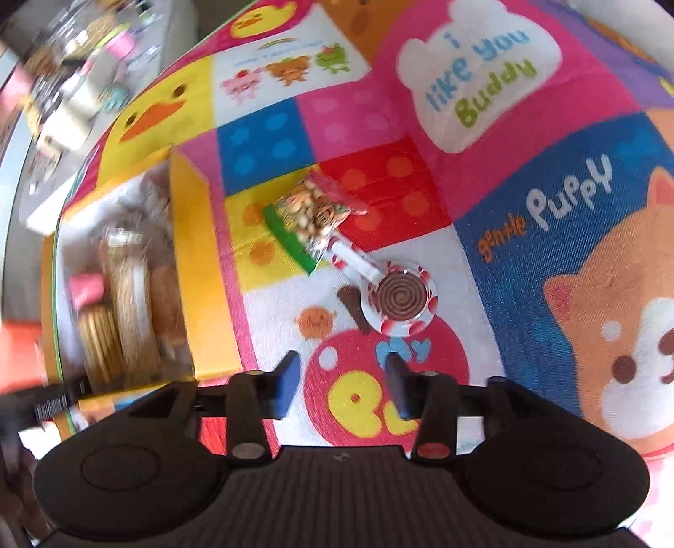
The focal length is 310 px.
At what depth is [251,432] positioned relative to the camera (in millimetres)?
63

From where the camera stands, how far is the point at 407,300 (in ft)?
0.779

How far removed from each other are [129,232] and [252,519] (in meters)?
0.280

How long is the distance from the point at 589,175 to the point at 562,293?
0.237ft

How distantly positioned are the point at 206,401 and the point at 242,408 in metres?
0.018

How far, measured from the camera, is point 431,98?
21.8 centimetres

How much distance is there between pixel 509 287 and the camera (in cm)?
19.9

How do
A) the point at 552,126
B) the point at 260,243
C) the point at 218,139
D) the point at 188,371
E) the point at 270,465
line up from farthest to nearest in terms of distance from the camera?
1. the point at 218,139
2. the point at 260,243
3. the point at 188,371
4. the point at 552,126
5. the point at 270,465

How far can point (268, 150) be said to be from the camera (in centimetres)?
28.8

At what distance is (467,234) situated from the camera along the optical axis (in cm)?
23.0

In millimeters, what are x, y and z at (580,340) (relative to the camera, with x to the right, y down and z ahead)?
(142, 33, 145)

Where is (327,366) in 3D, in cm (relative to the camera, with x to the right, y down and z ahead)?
(-1.1, 6.4, 24.4)

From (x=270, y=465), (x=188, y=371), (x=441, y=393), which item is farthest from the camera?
(x=188, y=371)

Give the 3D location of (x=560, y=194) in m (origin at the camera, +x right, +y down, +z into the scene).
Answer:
(0.127, -0.052, 0.144)

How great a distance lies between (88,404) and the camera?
173 millimetres

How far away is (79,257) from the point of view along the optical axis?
23.7cm

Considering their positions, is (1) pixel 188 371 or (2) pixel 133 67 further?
(2) pixel 133 67

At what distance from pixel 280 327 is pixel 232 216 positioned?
0.115 meters

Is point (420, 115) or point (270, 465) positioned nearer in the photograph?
point (270, 465)

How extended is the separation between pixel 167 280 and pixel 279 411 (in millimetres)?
183

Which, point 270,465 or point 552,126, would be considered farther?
point 552,126

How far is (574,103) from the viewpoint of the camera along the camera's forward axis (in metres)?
0.125

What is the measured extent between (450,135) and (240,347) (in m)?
0.243
